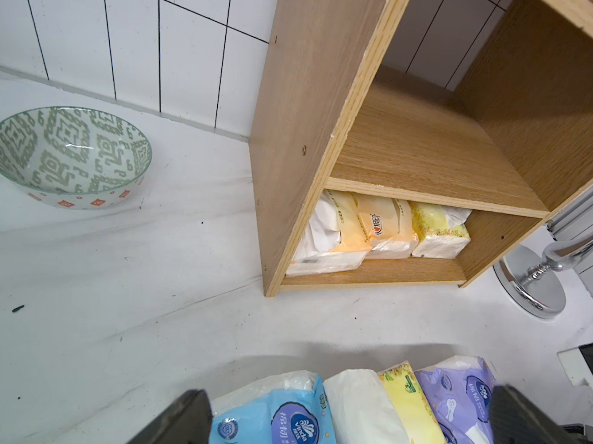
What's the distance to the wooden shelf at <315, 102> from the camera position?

About 0.222 m.

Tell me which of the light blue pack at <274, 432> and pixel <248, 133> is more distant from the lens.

Pixel <248, 133>.

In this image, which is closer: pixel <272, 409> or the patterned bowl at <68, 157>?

Pixel <272, 409>.

